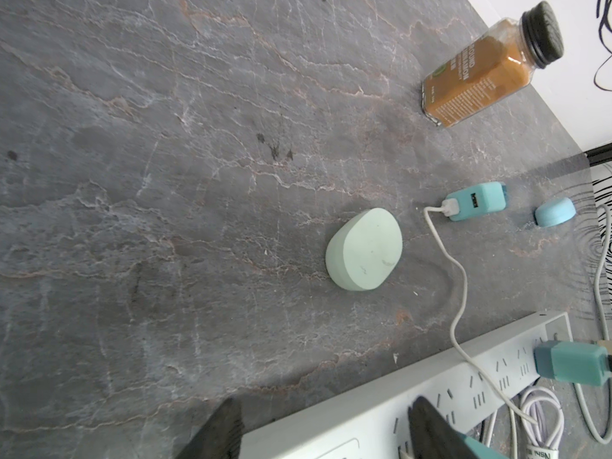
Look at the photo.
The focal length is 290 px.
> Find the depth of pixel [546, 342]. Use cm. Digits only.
27.1
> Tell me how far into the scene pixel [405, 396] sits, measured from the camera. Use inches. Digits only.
6.5
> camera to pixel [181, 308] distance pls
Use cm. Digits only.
14.2
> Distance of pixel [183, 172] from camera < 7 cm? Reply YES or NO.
NO
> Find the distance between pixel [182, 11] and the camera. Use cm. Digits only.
17.3
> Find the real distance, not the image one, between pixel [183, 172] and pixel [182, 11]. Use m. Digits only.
0.090
